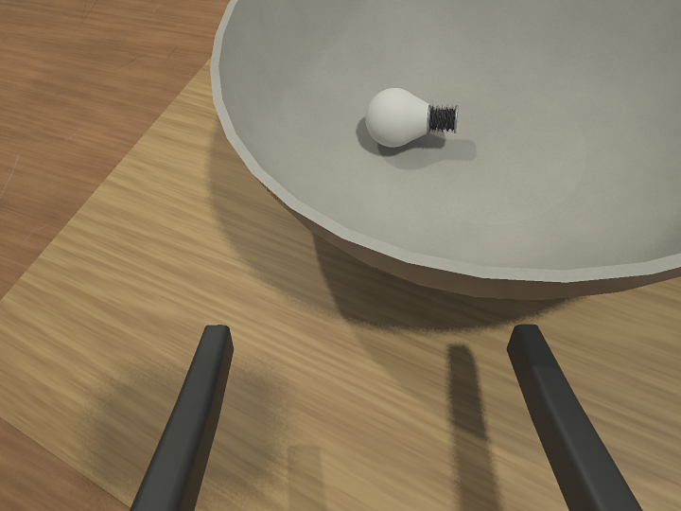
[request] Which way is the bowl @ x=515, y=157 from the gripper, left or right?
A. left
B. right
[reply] B
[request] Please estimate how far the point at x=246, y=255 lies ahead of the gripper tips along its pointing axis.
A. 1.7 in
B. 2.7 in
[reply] B
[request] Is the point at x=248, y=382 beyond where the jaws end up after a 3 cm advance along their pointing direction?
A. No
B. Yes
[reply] A
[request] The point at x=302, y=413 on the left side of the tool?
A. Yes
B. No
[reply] A
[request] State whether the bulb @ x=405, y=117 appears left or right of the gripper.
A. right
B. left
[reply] A
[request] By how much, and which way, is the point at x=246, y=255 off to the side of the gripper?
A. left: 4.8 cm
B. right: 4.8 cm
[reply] A
